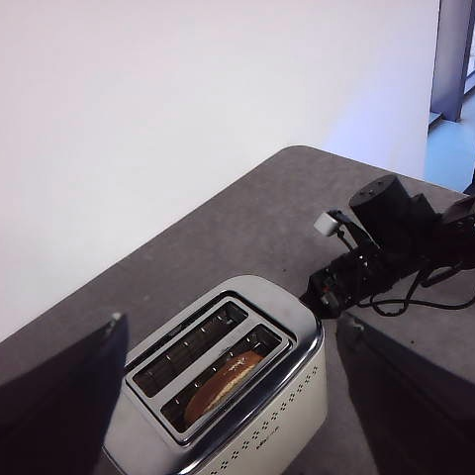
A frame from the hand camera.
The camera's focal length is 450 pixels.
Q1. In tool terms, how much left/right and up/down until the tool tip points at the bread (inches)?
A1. 0.2 inches right, 8.4 inches down

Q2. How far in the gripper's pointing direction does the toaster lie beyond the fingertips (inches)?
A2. 9.1 inches

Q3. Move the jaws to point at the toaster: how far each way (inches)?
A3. 1.2 inches right, 9.7 inches down

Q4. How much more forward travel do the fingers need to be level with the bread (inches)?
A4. 10.6 inches

